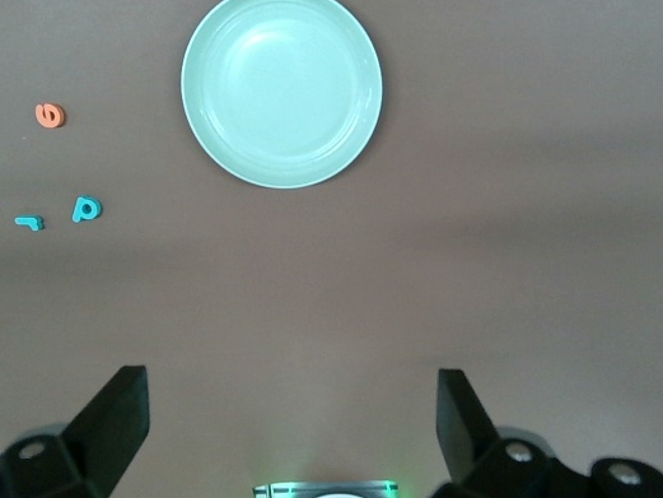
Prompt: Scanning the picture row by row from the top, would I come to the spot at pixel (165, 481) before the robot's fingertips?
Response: No

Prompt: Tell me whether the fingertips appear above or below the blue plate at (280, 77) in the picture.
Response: Below

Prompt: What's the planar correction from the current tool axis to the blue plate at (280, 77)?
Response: Left by 4 cm and up by 15 cm

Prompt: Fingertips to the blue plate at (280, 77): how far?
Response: About 39 cm

